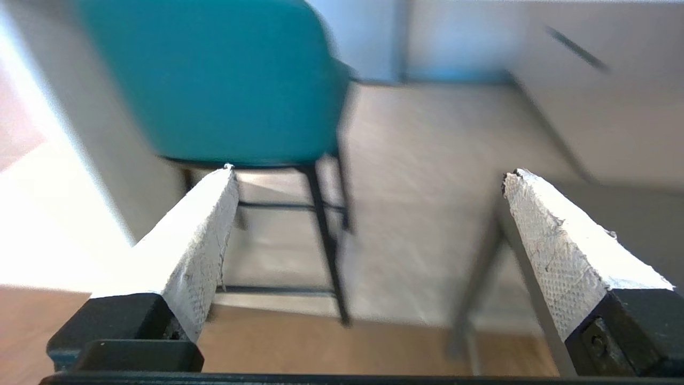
Query: In this picture, how far from the camera is the surface at <331, 115>? A rough figure will do. Write numbers in words.
Result: fifty-seven centimetres
Query: From the surface at <93, 95>, how far is the surface at <574, 51>? A rough figure will do. Write numbers in words.
Result: one hundred seventy-six centimetres
Query: Which is closer to where the photo was taken from, the surface at <443, 35> or the surface at <93, 95>?
Result: the surface at <93, 95>
Query: Report the depth value at the surface at <574, 51>. A rough figure will do. Write numbers in words.
Result: one hundred forty-eight centimetres
Query: I'm wondering how far the surface at <333, 315> is from the surface at <443, 35>. A rough figure will do. Write numbers in words.
Result: one hundred eighty-four centimetres
